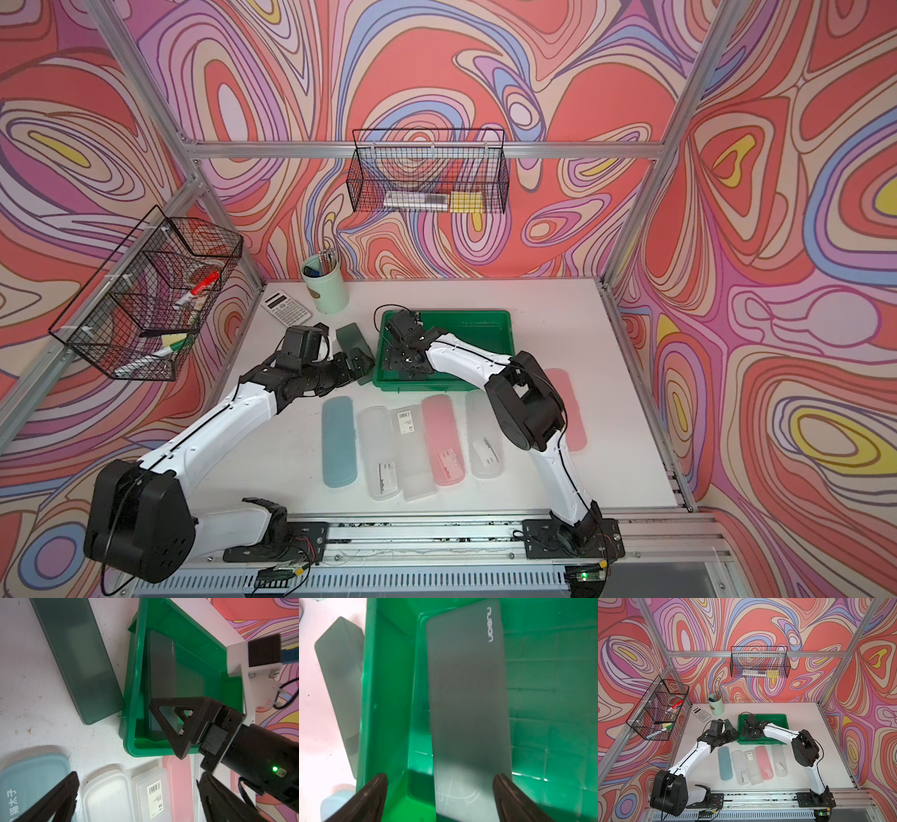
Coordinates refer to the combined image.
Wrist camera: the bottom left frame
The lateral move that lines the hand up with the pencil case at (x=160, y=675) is 0.042 m right.
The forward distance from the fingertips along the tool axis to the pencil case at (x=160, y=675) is 0.178 m.
